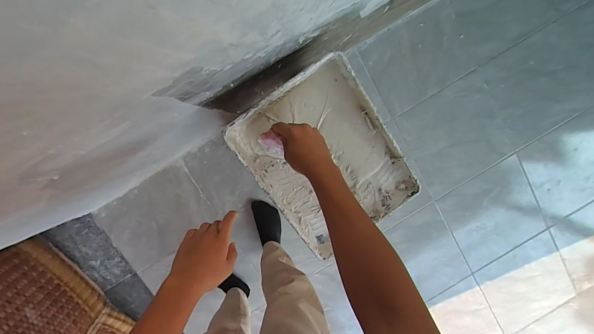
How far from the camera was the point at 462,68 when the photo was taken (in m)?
1.018

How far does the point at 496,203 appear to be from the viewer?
43.44 inches

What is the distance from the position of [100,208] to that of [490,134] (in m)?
1.551

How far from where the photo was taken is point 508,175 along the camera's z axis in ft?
3.576

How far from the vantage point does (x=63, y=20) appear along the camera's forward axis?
13.9cm

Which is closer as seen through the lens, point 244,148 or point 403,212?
point 244,148

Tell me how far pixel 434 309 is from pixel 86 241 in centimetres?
150.8

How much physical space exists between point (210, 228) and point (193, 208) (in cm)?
64.0

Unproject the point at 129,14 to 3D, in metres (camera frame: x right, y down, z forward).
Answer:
(-0.104, -0.094, 0.163)

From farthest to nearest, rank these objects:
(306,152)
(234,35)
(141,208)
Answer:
(141,208) → (306,152) → (234,35)

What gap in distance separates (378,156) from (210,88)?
36.2 centimetres

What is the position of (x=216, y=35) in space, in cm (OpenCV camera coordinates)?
(-8.0, -13.0, 26.0)

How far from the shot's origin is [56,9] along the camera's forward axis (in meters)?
0.131

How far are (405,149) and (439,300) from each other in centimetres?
68.7

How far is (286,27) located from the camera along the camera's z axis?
352mm

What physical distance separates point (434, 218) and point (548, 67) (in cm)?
72.9

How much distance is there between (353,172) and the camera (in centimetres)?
57.4

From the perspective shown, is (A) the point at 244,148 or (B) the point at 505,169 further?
(B) the point at 505,169

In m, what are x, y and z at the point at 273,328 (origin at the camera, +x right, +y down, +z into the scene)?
(-0.053, 0.356, 0.577)

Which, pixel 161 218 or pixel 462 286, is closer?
pixel 161 218

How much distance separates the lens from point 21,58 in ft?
0.489

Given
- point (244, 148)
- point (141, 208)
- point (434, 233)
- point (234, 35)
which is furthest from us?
point (434, 233)

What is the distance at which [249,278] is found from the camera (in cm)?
106.7
